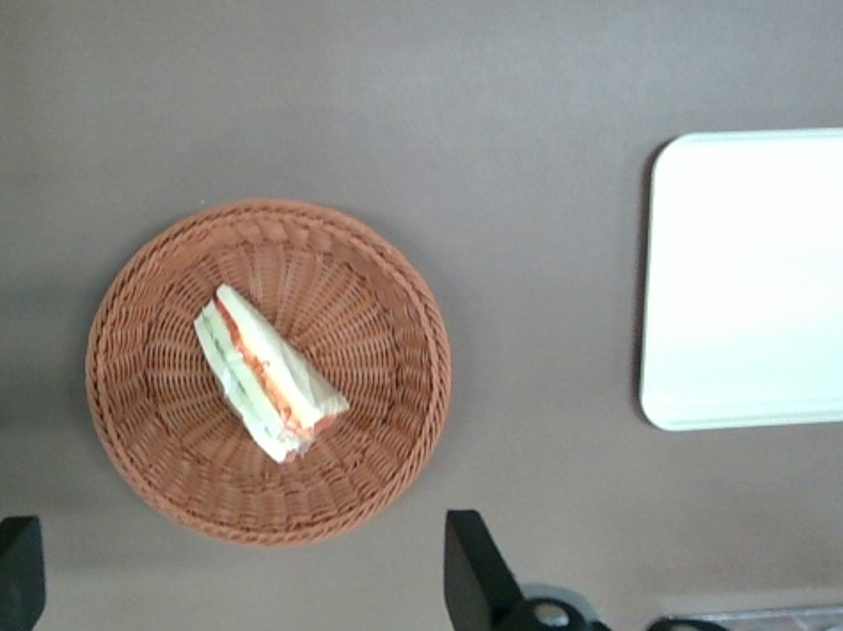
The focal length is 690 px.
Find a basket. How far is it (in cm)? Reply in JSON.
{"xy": [142, 442], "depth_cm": 58.1}
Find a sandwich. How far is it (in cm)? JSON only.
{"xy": [267, 378], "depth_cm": 50.9}
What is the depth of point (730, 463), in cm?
64.9
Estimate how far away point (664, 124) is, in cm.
58.6
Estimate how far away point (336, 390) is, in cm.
57.0
